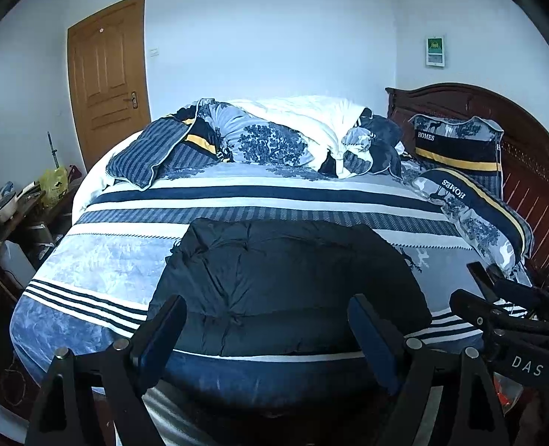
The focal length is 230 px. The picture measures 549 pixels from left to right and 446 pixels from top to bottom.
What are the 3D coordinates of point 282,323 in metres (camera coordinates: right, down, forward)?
(0.014, 0.170, 0.362)

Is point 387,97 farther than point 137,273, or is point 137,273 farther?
point 387,97

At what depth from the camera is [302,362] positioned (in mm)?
348

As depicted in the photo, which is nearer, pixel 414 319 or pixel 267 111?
pixel 414 319

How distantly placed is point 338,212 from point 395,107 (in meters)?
1.79

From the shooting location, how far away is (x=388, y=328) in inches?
3.23

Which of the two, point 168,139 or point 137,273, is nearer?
point 137,273

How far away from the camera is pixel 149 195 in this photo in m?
0.84

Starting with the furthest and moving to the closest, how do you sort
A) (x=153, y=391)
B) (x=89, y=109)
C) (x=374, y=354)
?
1. (x=89, y=109)
2. (x=153, y=391)
3. (x=374, y=354)

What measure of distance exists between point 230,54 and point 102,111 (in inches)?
56.03

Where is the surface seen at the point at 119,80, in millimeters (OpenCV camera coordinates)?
(-1475, -1423, 1516)

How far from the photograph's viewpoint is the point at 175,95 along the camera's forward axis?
1.75 meters

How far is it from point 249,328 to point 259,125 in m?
0.92

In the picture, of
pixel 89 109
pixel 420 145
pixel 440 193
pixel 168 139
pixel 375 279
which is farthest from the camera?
pixel 89 109

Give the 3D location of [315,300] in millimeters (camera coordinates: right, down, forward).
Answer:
(77, 141, 397)

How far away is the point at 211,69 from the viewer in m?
1.66

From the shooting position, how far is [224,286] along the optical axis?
15.52 inches

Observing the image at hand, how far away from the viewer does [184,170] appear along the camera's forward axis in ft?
3.38

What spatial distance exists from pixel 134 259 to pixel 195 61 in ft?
6.25

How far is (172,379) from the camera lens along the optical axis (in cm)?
29.8

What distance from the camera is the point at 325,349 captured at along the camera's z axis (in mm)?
330

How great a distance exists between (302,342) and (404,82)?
2.36m

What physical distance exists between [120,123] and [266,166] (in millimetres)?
1858
